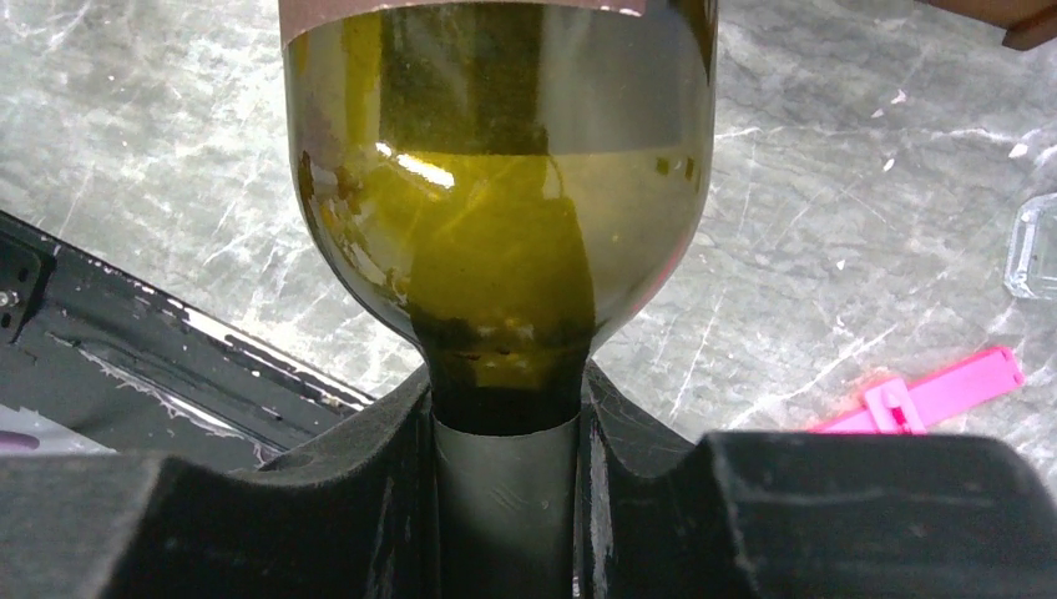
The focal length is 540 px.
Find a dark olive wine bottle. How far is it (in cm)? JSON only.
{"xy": [500, 124], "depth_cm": 6.9}
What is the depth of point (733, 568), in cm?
3.4
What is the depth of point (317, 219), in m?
0.087
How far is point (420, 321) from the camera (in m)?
0.088
